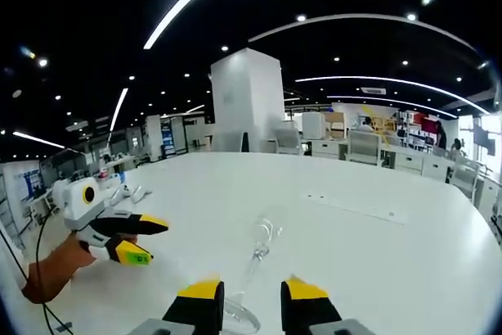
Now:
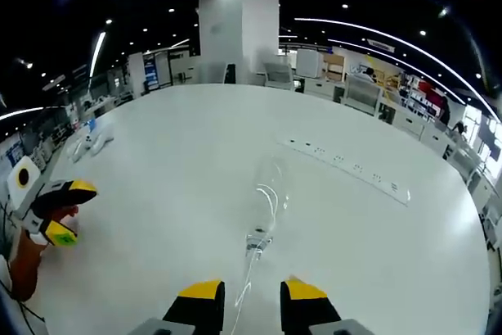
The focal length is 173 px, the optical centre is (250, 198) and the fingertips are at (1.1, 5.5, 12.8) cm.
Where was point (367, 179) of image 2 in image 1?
[366, 212]
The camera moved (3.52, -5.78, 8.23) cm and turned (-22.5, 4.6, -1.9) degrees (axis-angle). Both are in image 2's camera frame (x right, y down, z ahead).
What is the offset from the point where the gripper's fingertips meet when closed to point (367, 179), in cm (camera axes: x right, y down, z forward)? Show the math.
Match in image 1: (366, 212)
Lens distortion: too large to triangulate
Depth ≈ 26.6 cm
Right of the camera ≈ 21.6 cm
Down from the camera ≈ -3.4 cm
From the fingertips = (right, down, depth) - fingertips = (21.6, -3.4, 26.6) - (1.1, 5.5, 12.8) = (20.5, -8.9, 13.8) cm
Would closing now pinch that exact spot? no
